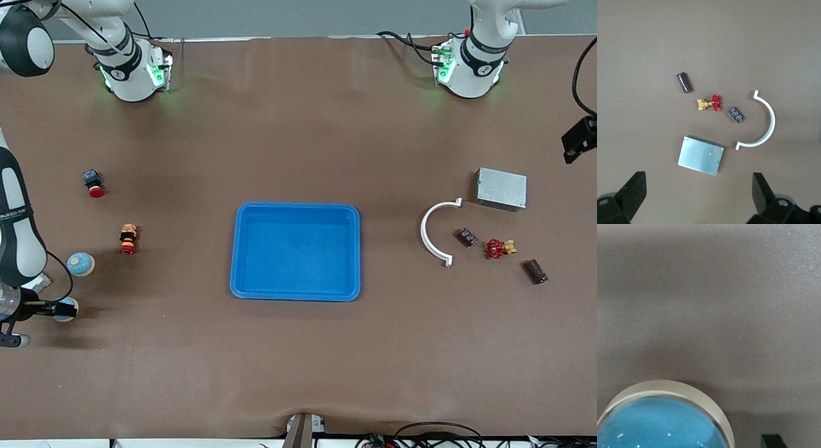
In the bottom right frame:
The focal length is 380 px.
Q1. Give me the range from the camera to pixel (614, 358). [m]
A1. I'd estimate 0.167m.

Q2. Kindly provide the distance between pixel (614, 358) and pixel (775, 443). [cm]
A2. Close to 7.6cm.

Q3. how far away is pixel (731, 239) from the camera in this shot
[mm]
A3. Maybe 155mm.

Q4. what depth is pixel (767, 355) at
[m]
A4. I'd estimate 0.165m.

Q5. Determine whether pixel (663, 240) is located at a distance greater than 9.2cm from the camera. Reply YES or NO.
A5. YES

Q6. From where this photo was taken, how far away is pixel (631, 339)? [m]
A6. 0.165m, roughly.

